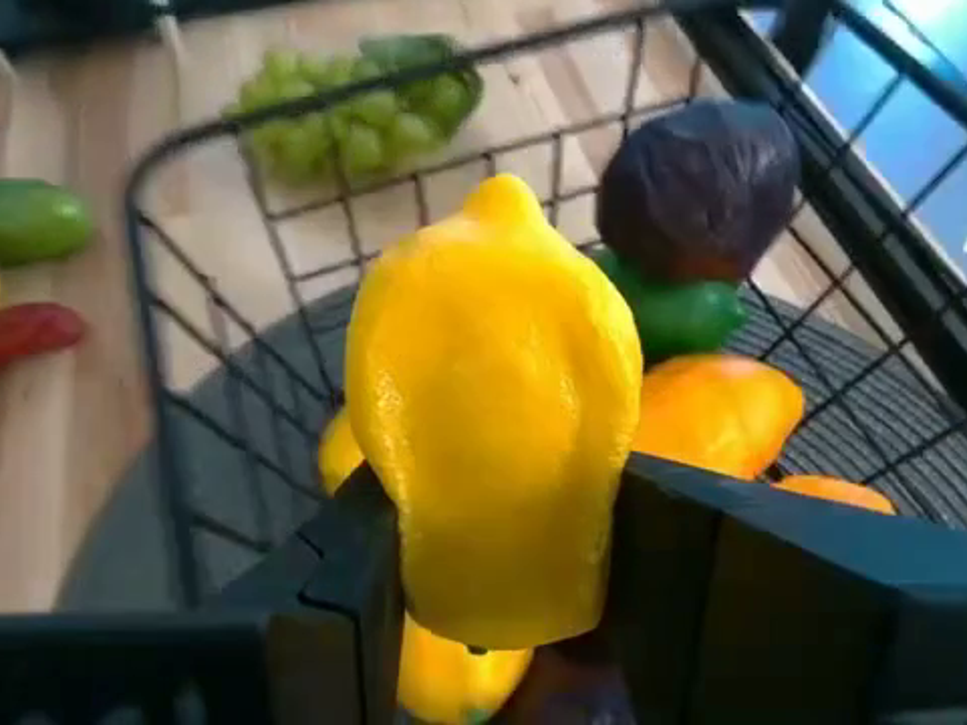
Which way the eggplant moves to reach the yellow lemon, left or right in the image: left.
Toward the yellow lemon, the eggplant must move in the image in this vertical direction: down.
the eggplant is the destination; in depth from the camera, the yellow lemon goes farther
